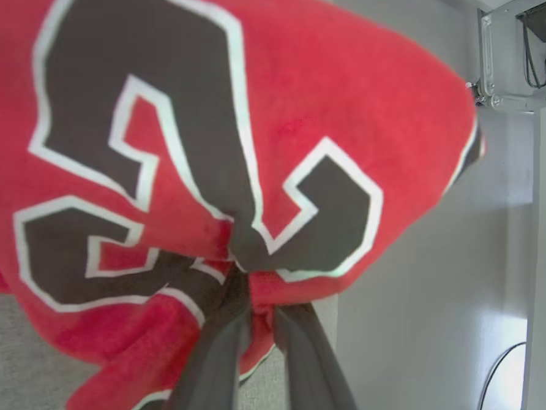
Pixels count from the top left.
Question: From where this photo was taken, how far away is the surface at (2, 334)?
Answer: 11.4 cm

Question: How far back from the lens is the surface at (15, 395)?
Answer: 11.6 cm

Question: Does the surface at (29, 409) sit beyond the 20 cm mark from the camera?
Answer: No

Question: Compute the depth of the surface at (35, 361) in camera coordinates.
Answer: 12.0 cm

